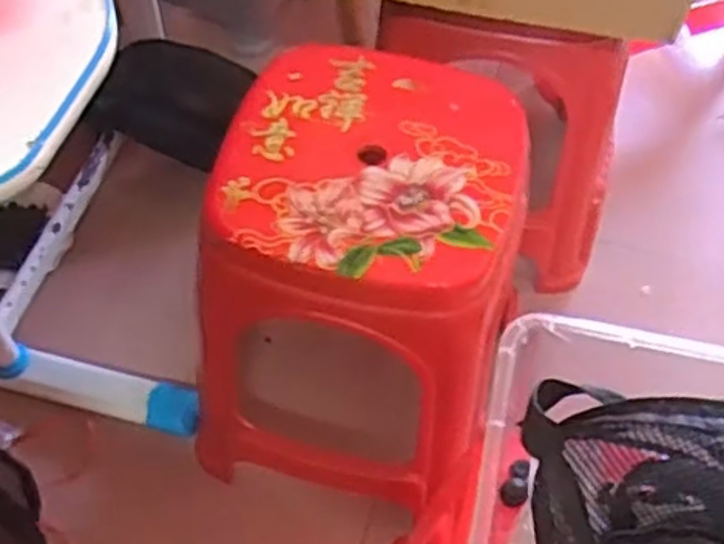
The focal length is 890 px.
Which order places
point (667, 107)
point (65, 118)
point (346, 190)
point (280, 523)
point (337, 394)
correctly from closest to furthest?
1. point (65, 118)
2. point (346, 190)
3. point (280, 523)
4. point (337, 394)
5. point (667, 107)

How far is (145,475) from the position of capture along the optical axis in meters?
1.050

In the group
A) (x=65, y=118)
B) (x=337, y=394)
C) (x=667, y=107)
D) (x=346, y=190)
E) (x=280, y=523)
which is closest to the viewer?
(x=65, y=118)

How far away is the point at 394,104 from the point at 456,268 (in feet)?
0.616

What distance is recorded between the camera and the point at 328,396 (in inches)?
46.90

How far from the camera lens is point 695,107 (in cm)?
149.1

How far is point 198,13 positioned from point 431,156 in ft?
2.761

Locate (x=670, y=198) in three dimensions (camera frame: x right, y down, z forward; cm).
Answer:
(44.7, -10.6, 129.4)

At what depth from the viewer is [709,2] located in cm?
149.3

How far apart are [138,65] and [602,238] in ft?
2.281

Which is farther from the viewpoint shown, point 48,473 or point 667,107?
point 667,107

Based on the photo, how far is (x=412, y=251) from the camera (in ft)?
2.403

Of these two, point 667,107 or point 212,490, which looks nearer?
point 212,490

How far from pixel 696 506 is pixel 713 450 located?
4.0 cm

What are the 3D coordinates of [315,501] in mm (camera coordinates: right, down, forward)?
(-56, 275, 1071)

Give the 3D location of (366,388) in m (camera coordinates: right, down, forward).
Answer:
(0.006, 0.155, 1.192)

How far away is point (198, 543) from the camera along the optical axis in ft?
3.475

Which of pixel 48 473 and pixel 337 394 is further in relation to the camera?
pixel 337 394

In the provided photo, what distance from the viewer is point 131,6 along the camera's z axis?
120.7 cm

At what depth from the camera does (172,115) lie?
123.6 cm

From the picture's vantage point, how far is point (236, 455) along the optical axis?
38.20 inches

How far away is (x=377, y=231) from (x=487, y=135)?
0.152m

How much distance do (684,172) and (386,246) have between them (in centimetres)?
75.3
